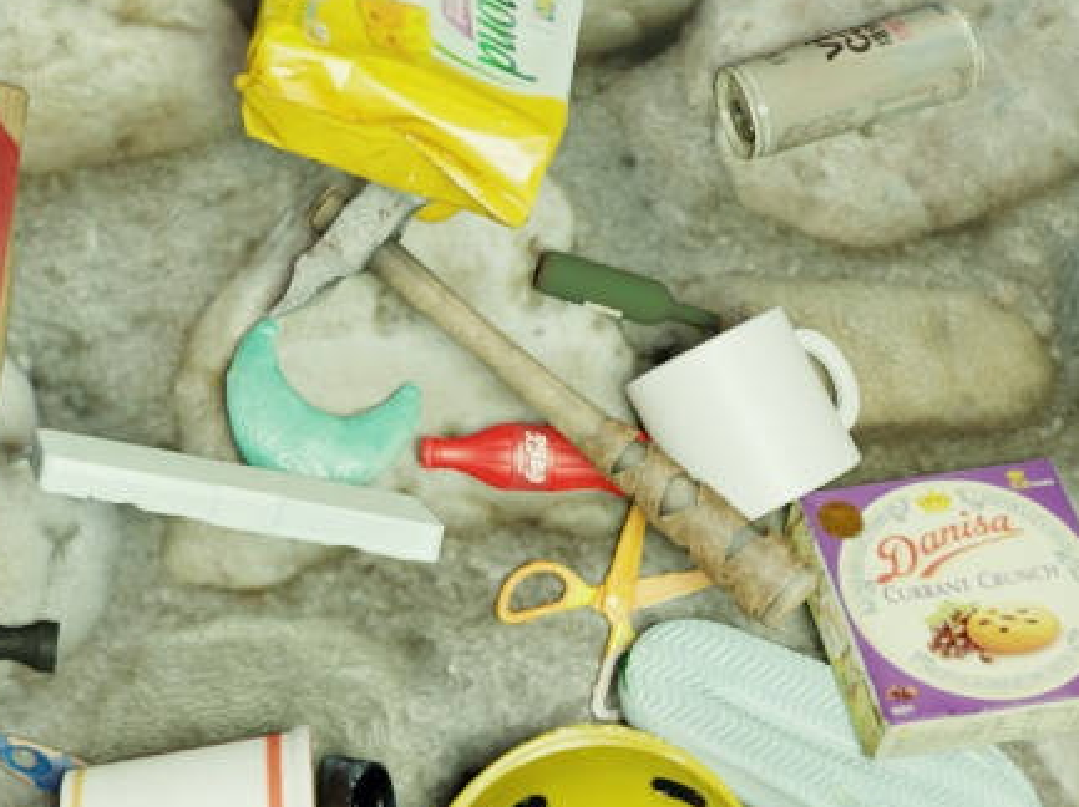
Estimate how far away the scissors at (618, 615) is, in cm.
121.5
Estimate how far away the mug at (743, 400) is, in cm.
119.7
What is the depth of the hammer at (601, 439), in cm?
116.1
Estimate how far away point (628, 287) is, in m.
1.215
